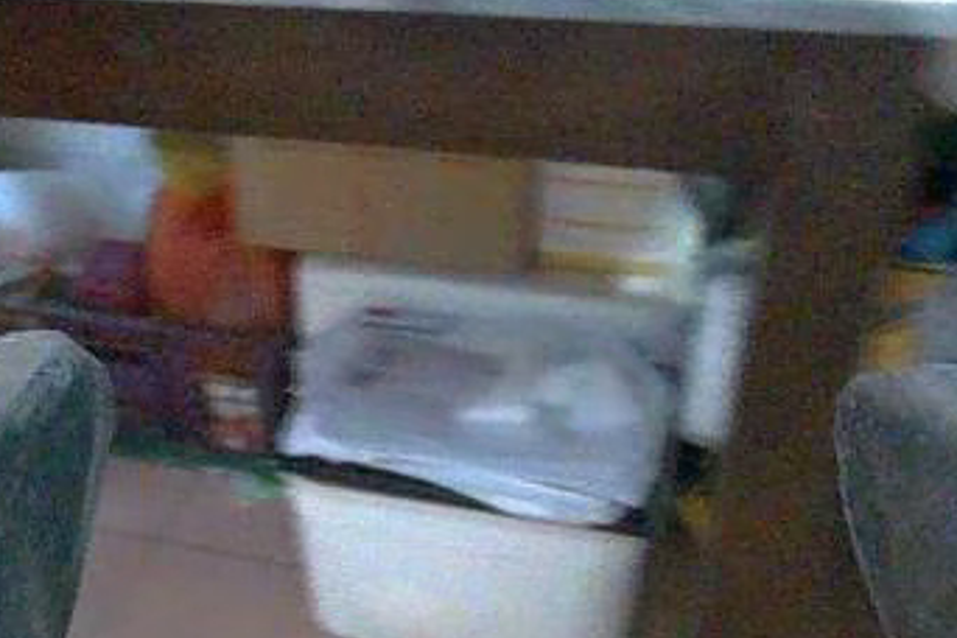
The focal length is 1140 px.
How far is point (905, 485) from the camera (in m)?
0.092
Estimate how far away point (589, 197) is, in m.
1.079
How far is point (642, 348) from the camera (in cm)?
103.1
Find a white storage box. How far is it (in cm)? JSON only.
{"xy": [471, 586], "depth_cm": 99.1}
